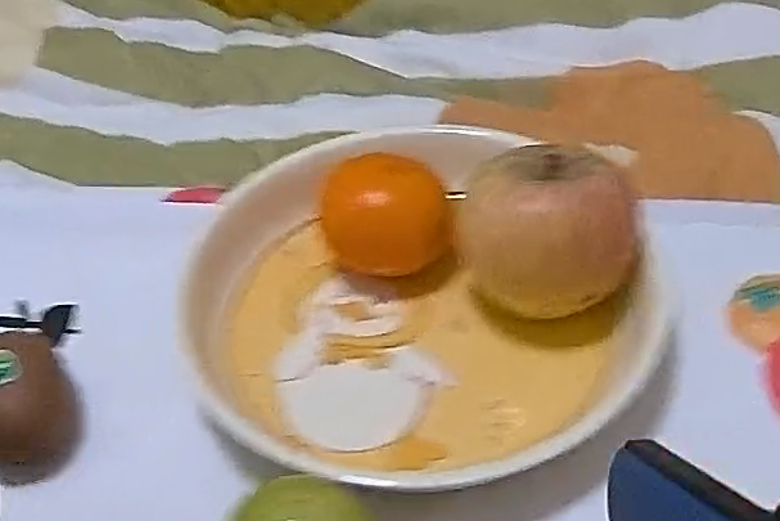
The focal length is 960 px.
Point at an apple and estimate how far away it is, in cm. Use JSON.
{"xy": [550, 229], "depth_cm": 34.8}
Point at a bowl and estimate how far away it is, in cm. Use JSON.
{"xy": [644, 331], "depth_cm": 34.8}
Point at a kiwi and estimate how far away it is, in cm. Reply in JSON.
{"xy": [14, 396], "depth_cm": 35.7}
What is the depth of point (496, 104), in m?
0.816
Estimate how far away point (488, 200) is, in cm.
36.5
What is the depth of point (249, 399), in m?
0.376
